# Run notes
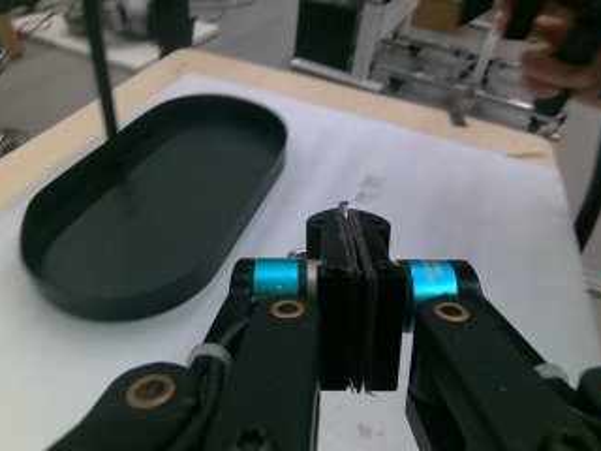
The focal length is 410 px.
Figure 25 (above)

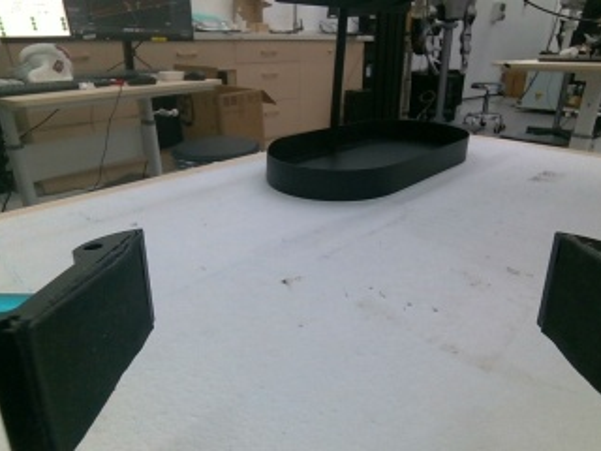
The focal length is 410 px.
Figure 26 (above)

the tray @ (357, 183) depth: 37 cm
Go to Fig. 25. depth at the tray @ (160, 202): 38 cm
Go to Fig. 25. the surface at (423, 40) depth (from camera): 249 cm
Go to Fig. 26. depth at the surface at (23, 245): 30 cm
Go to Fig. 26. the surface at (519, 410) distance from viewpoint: 16 cm
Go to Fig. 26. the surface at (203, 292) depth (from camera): 24 cm
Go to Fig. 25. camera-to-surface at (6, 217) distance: 34 cm
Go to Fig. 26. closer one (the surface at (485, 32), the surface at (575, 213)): The surface at (575, 213)
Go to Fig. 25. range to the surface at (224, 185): 40 cm
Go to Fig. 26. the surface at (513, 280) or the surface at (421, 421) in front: The surface at (421, 421)
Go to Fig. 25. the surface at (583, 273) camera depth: 37 cm
